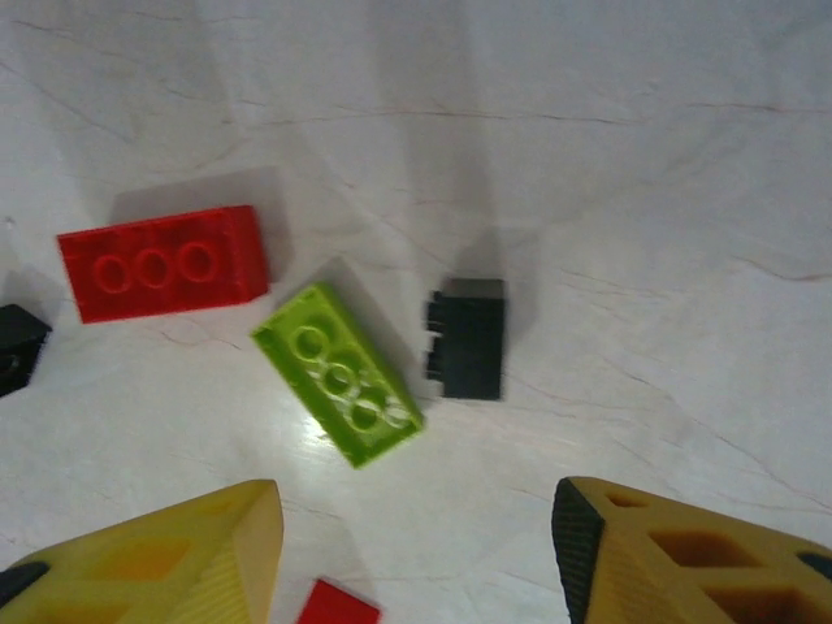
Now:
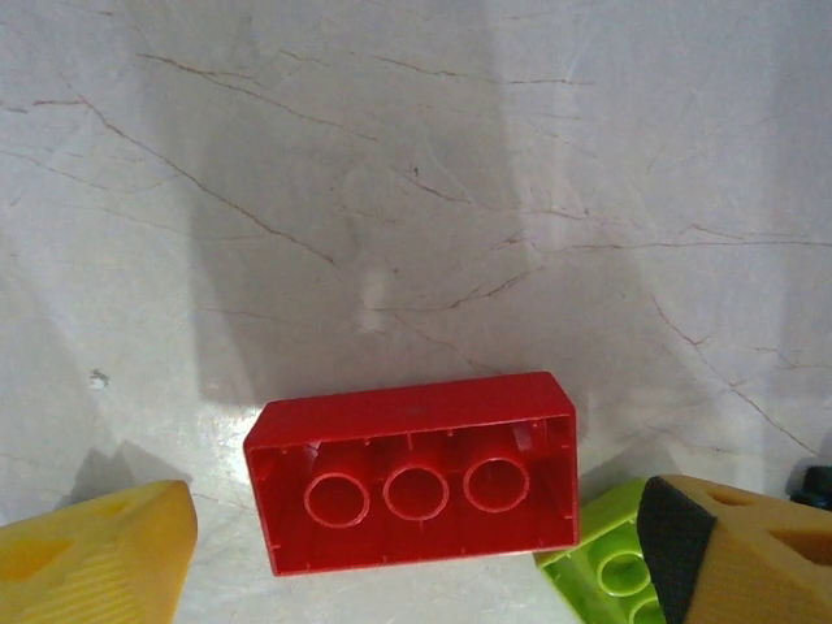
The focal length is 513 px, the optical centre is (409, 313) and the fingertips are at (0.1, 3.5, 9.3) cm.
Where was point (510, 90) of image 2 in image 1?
[210, 26]
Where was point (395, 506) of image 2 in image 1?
[143, 278]
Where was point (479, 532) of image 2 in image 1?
[193, 296]
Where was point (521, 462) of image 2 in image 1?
[209, 247]
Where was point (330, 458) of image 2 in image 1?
[109, 249]
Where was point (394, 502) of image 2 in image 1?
[142, 276]
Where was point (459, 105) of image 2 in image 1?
[183, 38]
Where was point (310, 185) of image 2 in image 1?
[108, 93]
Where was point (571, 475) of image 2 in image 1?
[234, 255]
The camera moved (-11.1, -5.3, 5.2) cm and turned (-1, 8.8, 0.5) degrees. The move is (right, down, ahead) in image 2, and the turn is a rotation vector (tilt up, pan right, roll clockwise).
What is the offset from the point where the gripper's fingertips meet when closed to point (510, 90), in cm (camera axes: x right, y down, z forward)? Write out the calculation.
In image 1: (210, 26)
Lens distortion: small
Corrected for the turn = (210, 26) rotated by (1, -8.8, -0.5) degrees = (107, -7)
Parallax in x = 107 - 510 = -403 px
Pixels from centre = 107 - 409 = -302 px
Depth = (focal length * move right - pixels from centre * move ahead) / parallax = (513 * (-11.1) - (-302) * 5.2) / (-403) = (-5694.3 - (-1570.4)) / (-403) = -4123.9 / (-403) = 10.2 cm
Right of the camera = (x - centre x) * depth / focal length = (510 - 409) * 10.2 / 513 = 2.0 cm
Down from the camera = (y - centre y) * depth / focal length = (90 - 313) * 10.2 / 513 = -4.4 cm
Offset = (right, down, depth) - fingertips = (2.0, -4.4, 10.2) - (0.1, 3.5, 9.3) = (1.9, -7.9, 0.9) cm
Between the fingers? no
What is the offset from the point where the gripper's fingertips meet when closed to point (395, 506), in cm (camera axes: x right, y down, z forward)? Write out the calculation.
In image 1: (143, 278)
Lens distortion: small
Corrected for the turn = (143, 278) rotated by (1, -8.8, -0.5) degrees = (33, 268)
Parallax in x = 33 - 395 = -362 px
Pixels from centre = 33 - 409 = -376 px
Depth = (focal length * move right - pixels from centre * move ahead) / parallax = (513 * (-11.1) - (-376) * 5.2) / (-362) = (-5694.3 - (-1955.2)) / (-362) = -3739.1 / (-362) = 10.3 cm
Right of the camera = (x - centre x) * depth / focal length = (395 - 409) * 10.3 / 513 = -0.3 cm
Down from the camera = (y - centre y) * depth / focal length = (506 - 313) * 10.3 / 513 = 3.9 cm
Offset = (right, down, depth) - fingertips = (-0.3, 3.9, 10.3) - (0.1, 3.5, 9.3) = (-0.4, 0.4, 1.0) cm
Between the fingers? maybe
